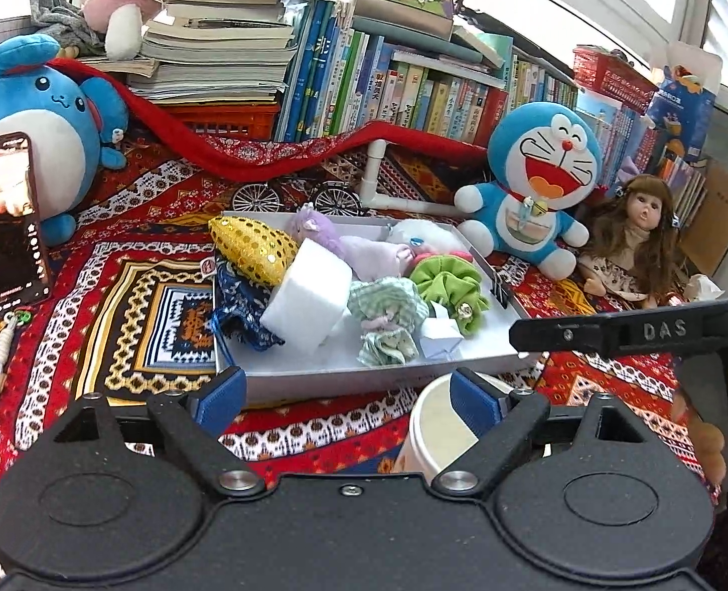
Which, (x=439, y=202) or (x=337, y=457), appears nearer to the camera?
(x=337, y=457)

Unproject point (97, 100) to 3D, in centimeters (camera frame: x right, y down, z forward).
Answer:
(-30.1, -21.9, 30.1)

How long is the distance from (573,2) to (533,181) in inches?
23.33

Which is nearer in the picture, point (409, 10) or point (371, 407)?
point (371, 407)

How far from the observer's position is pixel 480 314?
1.191 feet

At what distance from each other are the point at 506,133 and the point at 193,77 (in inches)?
16.08

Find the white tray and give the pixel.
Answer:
[333, 369]

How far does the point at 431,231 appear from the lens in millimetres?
412

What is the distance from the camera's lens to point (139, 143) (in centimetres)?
38.5

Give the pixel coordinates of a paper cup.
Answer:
[431,434]

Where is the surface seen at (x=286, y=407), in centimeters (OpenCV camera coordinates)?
(-5.5, 8.1, 25.6)

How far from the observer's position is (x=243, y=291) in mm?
283

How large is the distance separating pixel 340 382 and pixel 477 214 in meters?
0.35

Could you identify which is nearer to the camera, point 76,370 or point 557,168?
point 76,370

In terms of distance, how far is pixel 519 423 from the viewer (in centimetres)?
8.2

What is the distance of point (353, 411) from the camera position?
10.75 inches

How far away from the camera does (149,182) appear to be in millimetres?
419

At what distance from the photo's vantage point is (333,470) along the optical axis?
0.759ft

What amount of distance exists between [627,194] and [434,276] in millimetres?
429
